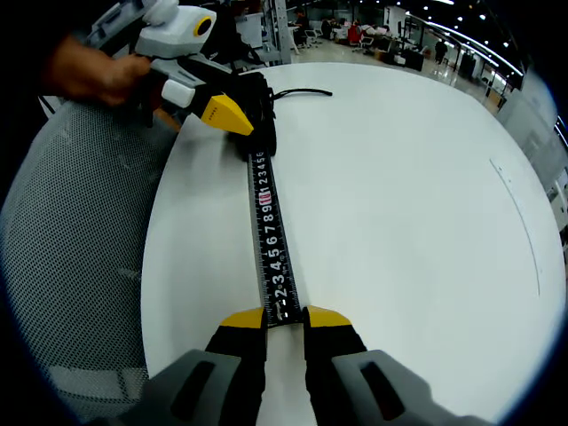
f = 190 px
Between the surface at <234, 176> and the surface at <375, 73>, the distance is 503 millimetres.
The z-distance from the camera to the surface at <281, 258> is 131 millimetres.
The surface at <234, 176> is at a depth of 196 millimetres.
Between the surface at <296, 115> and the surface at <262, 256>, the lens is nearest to the surface at <262, 256>.
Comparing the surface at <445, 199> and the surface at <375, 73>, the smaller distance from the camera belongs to the surface at <445, 199>.
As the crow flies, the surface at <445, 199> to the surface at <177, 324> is 308 millimetres.
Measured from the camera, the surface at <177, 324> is 125 millimetres away.
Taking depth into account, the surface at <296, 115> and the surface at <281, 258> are 215 millimetres apart.
